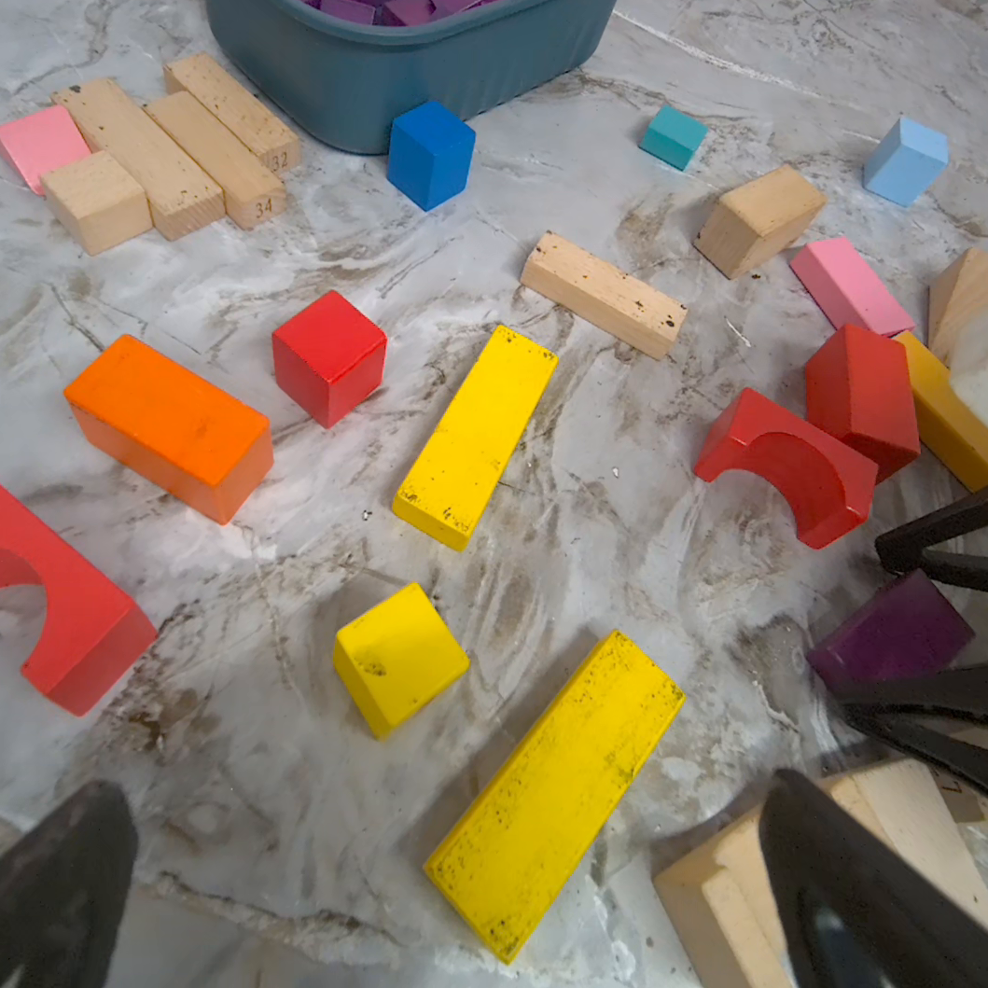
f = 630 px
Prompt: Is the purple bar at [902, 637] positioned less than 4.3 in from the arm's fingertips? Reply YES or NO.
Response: NO

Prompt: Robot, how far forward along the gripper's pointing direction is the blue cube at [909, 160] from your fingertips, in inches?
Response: about 13 in

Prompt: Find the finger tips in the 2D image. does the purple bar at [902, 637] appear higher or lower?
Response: higher

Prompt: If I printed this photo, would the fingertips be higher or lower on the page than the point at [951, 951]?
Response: higher

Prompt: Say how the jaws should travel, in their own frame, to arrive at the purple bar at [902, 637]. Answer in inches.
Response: right by 6 in, down by 3 in, forward by 4 in

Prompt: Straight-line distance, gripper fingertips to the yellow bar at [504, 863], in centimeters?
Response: about 9 cm

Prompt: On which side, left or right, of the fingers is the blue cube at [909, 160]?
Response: right

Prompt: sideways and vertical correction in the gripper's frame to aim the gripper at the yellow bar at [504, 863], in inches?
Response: right by 1 in, down by 3 in

